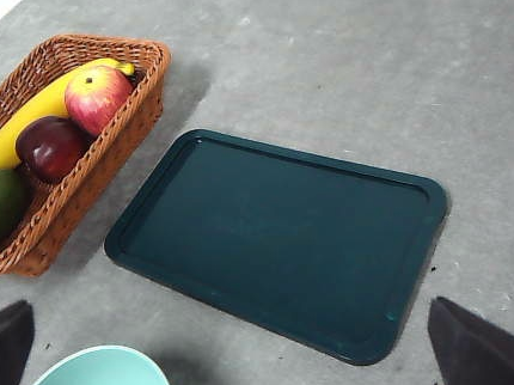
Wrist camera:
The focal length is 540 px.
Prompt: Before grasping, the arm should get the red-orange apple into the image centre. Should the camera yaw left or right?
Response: Left

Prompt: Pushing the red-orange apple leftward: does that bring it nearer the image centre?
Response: No

